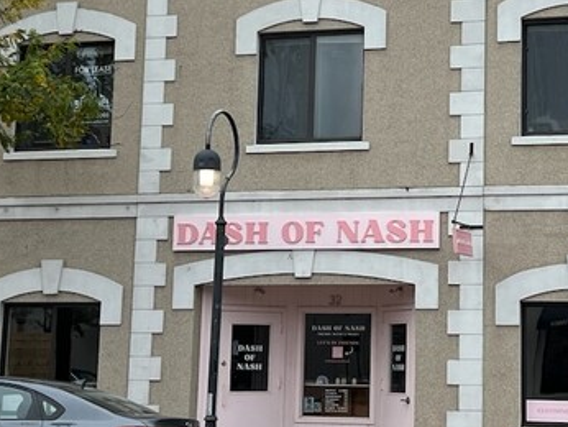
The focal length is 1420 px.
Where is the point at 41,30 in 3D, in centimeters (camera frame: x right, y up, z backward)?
(-336, 255, -1995)

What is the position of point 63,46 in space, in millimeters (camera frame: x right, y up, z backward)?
(-2948, 2236, -19211)

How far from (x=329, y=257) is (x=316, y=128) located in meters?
1.73

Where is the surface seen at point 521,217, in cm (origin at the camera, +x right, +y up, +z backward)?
(290, -6, -1722)

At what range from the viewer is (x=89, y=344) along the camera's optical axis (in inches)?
764

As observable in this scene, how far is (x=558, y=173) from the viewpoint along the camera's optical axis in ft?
56.0

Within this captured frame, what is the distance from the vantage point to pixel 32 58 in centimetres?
1809

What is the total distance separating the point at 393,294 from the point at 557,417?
283 cm

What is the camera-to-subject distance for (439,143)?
58.2 feet

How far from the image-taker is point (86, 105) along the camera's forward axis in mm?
18338

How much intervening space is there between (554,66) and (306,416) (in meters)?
5.68

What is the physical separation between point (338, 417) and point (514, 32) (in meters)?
5.56

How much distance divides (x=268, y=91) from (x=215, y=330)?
13.7 ft

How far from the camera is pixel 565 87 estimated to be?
17.4 meters

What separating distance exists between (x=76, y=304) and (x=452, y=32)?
6.26 metres

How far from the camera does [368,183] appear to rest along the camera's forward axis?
18010 millimetres

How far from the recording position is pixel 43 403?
1355cm

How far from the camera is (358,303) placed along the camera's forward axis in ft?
61.9
